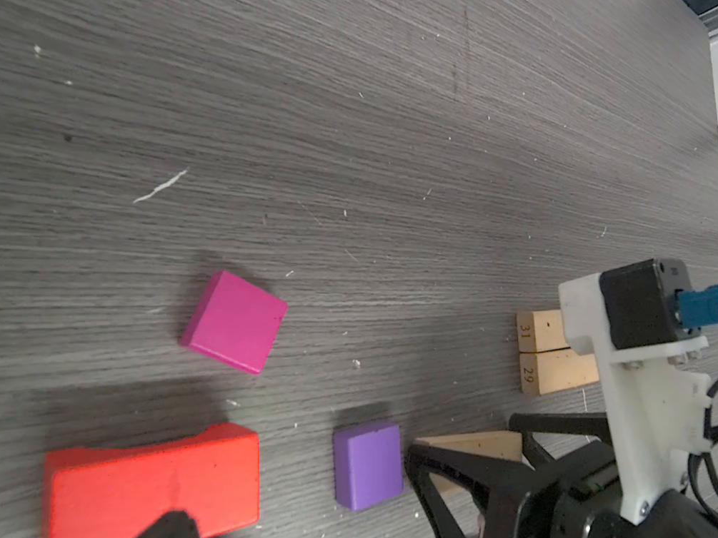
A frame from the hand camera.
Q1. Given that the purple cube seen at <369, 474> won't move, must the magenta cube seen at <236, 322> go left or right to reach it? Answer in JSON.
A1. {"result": "right"}

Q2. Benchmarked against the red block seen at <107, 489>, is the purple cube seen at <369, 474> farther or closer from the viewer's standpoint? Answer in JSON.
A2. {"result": "farther"}

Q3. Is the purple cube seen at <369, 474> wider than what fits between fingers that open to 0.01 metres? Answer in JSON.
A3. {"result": true}

